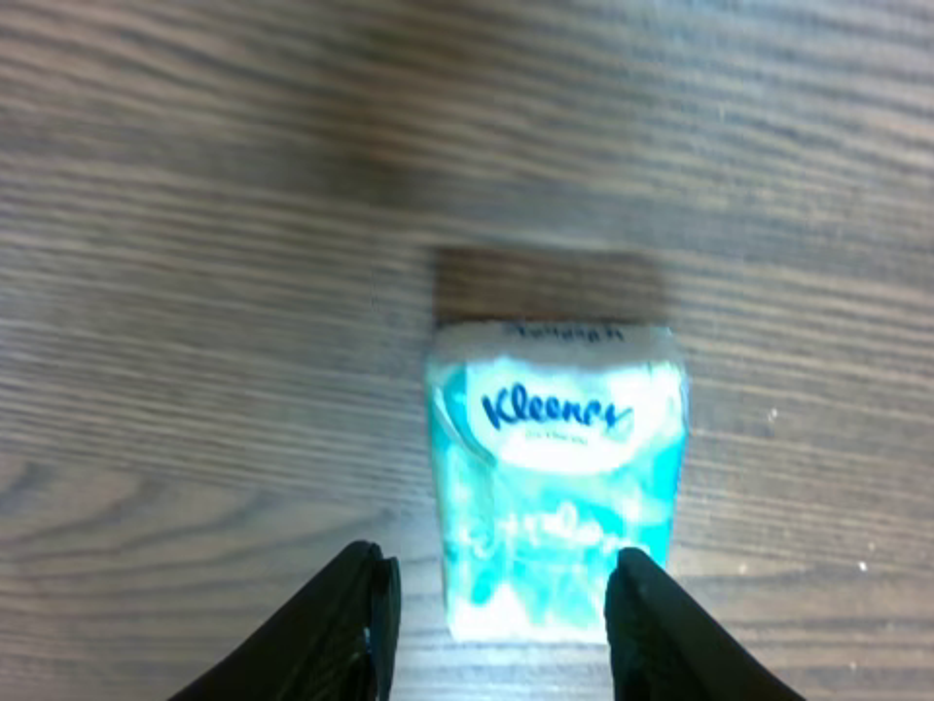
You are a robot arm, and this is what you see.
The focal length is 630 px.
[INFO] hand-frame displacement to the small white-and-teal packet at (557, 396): 1 cm to the right / 1 cm up / 4 cm forward
